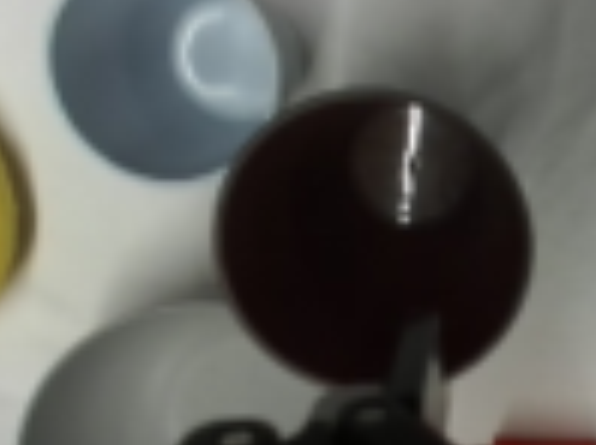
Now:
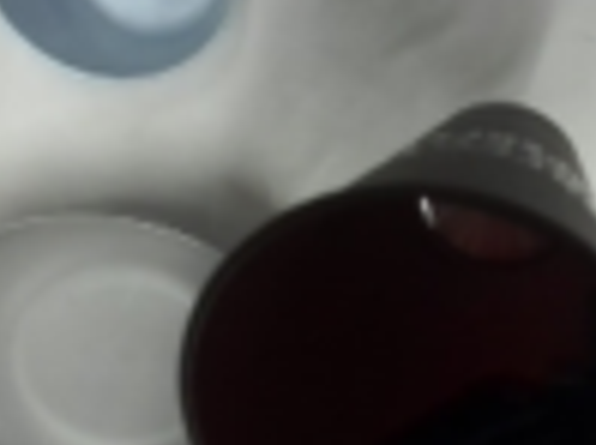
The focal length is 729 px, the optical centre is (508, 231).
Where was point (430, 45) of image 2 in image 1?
[511, 88]
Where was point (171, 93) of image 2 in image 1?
hidden
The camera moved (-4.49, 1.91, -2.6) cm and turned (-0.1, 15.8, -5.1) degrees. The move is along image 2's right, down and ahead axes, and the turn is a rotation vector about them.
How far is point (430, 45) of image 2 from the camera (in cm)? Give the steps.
Same point in image 1: (511, 88)
Lens distortion: small
Corrected for the turn = (511, 88) rotated by (0.1, -15.8, 5.1) degrees = (319, 73)
Shift in x = 319 - 430 = -111 px
Pixels from centre = 319 - 508 = -189 px
Depth = (focal length · move right - pixels from centre · move ahead) / shift = (729 · (-4.49) - (-189) · (-2.6)) / (-111) = (-3273.21 - 491.4) / (-111) = -3764.61 / (-111) = 33.9 cm
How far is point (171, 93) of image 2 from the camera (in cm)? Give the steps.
Same point in image 1: hidden, so can't triangulate
Depth ≈ 31.6 cm
